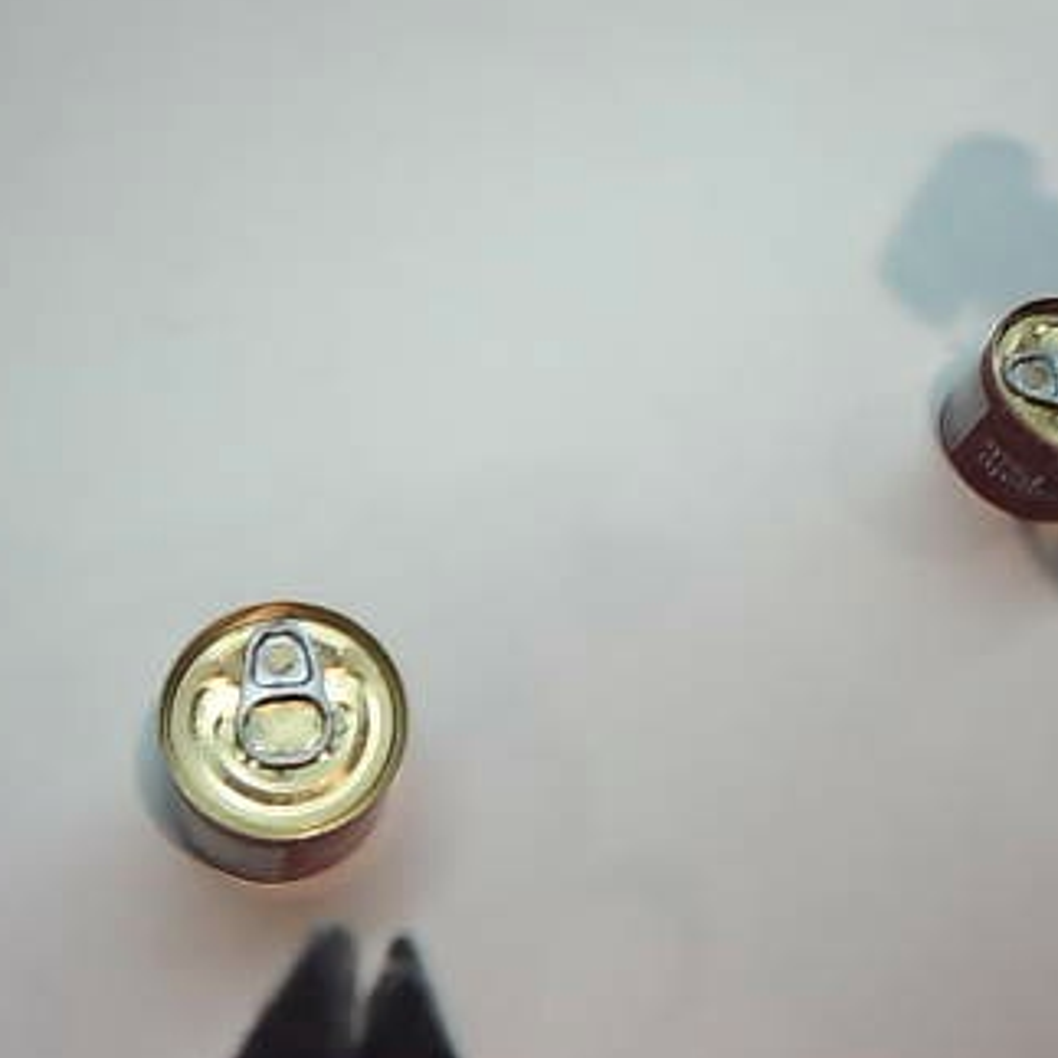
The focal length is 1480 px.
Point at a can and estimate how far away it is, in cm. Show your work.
Location: (280, 718)
Edge pixels: (162, 741), (404, 741)
Span in the image = 404 - 162 = 242 px
Actual span ≈ 4.7 cm
Distance = focal length * actual span / span in the image = 1480 * 4.7 / 242 = 28.7 cm
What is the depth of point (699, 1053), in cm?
33.8
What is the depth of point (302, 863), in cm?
32.9
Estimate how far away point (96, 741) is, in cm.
35.3
